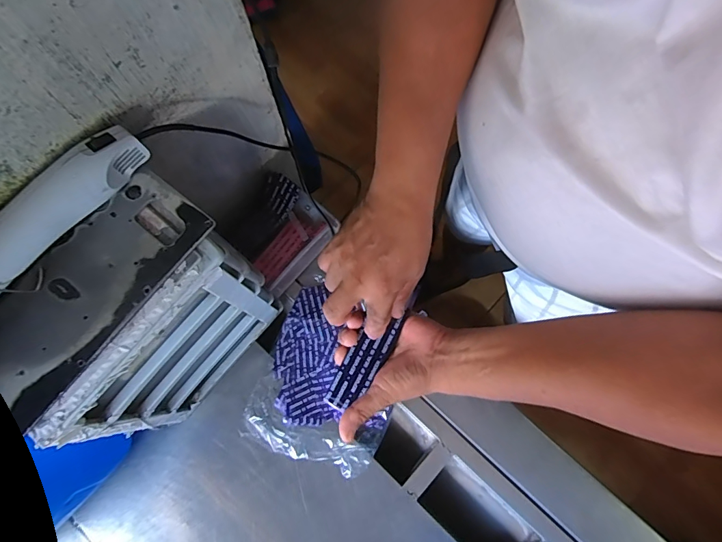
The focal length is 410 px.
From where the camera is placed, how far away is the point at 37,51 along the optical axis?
0.29 meters

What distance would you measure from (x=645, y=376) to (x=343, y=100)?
4.337ft

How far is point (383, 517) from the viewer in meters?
0.55

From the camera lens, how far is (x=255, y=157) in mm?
597

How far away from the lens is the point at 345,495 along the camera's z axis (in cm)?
55.6

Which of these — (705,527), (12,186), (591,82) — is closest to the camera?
(591,82)

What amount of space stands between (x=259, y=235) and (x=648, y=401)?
0.51 meters

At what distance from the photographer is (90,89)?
33.8 cm

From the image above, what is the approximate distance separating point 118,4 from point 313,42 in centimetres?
141.8

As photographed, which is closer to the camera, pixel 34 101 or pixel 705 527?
pixel 34 101

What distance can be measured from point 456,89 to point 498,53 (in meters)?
0.04

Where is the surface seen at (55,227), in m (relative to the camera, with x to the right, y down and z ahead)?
(-0.259, -0.037, 0.348)

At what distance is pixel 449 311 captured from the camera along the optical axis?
128.6 centimetres

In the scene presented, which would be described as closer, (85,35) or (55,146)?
(85,35)

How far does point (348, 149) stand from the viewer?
4.362ft

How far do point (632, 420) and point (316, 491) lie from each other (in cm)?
41.7

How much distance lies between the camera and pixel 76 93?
0.33m

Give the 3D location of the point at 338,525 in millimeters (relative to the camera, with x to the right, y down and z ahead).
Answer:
(-31, 340, 547)

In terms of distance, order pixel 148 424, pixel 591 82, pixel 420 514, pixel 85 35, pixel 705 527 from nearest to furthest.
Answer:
1. pixel 591 82
2. pixel 85 35
3. pixel 148 424
4. pixel 420 514
5. pixel 705 527

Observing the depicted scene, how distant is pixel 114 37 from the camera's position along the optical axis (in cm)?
32.5

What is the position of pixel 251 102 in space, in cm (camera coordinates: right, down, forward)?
(-13.5, -20.9, 50.9)

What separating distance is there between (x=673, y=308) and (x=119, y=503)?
688 millimetres

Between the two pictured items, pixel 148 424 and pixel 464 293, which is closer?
pixel 148 424
